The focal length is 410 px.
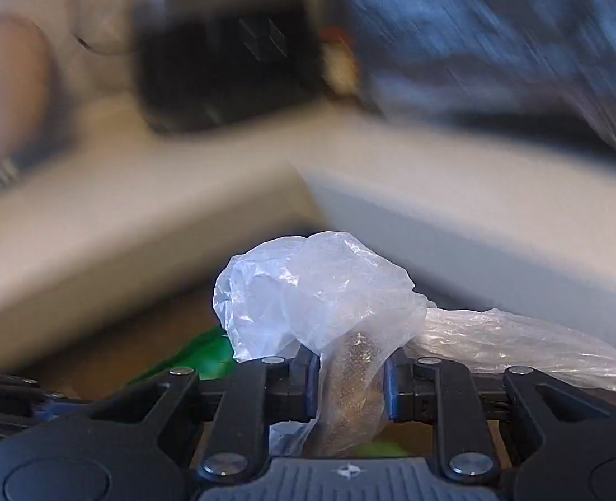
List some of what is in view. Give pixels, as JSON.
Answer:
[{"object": "crumpled clear plastic bag", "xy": [323, 294]}]

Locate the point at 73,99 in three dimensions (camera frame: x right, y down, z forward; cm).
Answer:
(-47.3, -29.5, 70.8)

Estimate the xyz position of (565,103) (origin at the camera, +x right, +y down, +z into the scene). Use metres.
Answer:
(0.219, -0.127, 0.298)

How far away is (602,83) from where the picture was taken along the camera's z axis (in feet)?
0.851

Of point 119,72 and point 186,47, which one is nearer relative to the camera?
point 186,47

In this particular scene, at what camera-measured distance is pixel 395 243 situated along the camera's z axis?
1.071 ft

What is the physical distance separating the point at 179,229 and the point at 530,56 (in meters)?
0.330

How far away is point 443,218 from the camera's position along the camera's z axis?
0.276 meters

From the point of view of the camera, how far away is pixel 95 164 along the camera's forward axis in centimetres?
52.2

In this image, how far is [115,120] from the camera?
2.528 ft

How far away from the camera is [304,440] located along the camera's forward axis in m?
0.110

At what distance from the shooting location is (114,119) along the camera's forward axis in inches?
30.27

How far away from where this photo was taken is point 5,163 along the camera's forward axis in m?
0.545

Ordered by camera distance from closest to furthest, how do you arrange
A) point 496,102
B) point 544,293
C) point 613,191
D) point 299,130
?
point 544,293
point 613,191
point 496,102
point 299,130

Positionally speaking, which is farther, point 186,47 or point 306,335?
point 186,47

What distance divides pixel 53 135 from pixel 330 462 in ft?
2.828

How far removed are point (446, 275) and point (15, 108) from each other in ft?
2.227

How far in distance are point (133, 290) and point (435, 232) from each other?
22.8cm
